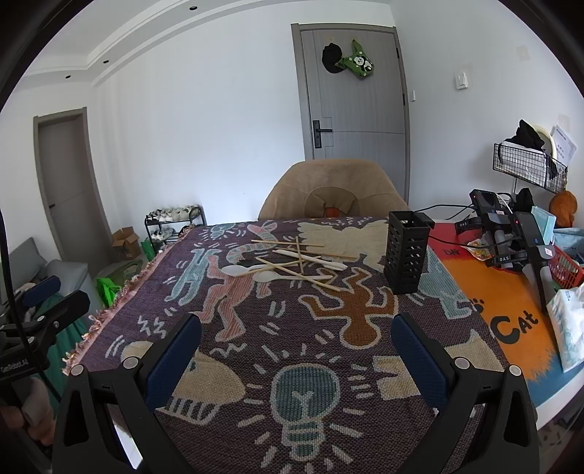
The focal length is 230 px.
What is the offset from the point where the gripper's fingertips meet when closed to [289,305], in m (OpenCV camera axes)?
(-0.010, 0.051, 0.226)

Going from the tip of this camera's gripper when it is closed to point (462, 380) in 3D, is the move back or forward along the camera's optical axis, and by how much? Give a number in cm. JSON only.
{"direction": "back", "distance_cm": 7.8}

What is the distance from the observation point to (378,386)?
212 mm

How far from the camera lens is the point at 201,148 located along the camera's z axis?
1730 millimetres

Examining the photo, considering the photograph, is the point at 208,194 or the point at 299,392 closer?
the point at 299,392

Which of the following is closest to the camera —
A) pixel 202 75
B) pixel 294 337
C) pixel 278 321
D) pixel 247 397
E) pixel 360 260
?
pixel 247 397

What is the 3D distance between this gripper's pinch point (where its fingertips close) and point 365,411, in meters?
0.163

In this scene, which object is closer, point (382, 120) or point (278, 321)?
point (278, 321)

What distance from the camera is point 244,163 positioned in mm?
1777

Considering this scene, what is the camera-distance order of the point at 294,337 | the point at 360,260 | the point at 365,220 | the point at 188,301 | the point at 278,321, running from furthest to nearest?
the point at 365,220 > the point at 360,260 > the point at 188,301 > the point at 278,321 > the point at 294,337

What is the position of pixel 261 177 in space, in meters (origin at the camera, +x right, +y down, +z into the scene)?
(-0.287, -0.622, 1.824)

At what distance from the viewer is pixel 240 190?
1.897 metres

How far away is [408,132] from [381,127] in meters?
0.235

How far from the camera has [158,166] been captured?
1.831m

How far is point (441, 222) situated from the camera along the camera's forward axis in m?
0.599

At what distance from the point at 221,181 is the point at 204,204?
0.968 feet

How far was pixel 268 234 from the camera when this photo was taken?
2.000ft

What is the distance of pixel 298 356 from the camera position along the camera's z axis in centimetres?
26.1

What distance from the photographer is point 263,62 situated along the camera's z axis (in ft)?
4.356

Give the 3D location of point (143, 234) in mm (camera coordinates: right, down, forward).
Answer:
(-1807, -192, 2243)

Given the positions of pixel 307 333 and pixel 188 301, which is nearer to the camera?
pixel 307 333

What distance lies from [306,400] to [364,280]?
0.797 ft

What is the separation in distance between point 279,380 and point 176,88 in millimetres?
2307

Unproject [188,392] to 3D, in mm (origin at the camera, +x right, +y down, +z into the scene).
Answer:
(-132, 176, 215)

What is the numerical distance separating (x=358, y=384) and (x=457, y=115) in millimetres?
1274

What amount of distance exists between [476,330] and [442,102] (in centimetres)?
130.8

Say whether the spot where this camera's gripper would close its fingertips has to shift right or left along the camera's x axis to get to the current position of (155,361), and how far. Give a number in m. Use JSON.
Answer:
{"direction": "left", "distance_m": 0.055}
